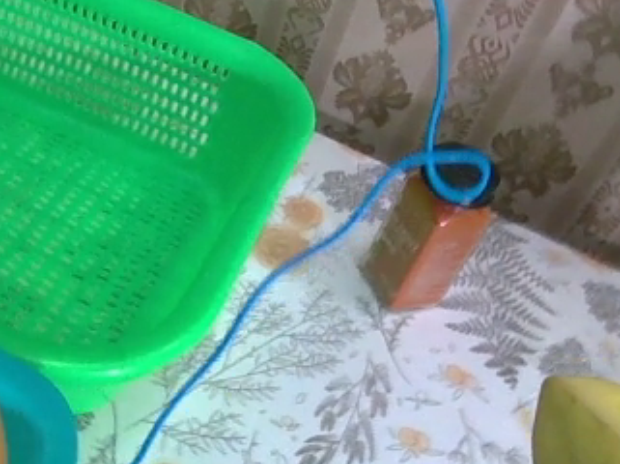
Is the orange spice bottle near (422, 250) currently positioned left of the claw?
no
fingertips to the right of the green basket near (35, 145)?
yes
Vertical direction only, in the image: which way is the green basket near (35, 145) from the orange spice bottle near (422, 250), up or down?
up
